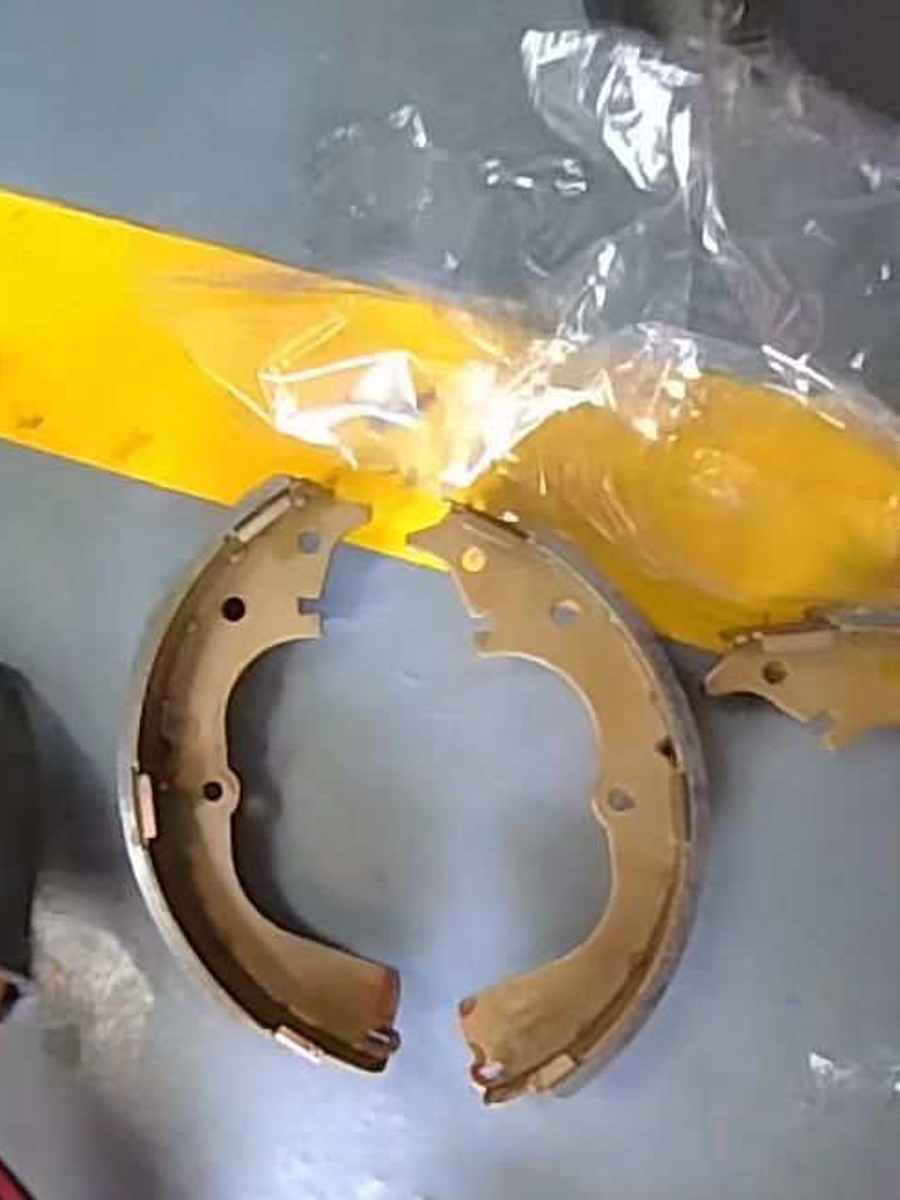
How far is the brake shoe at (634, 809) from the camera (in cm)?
42.2
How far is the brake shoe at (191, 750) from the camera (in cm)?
44.6
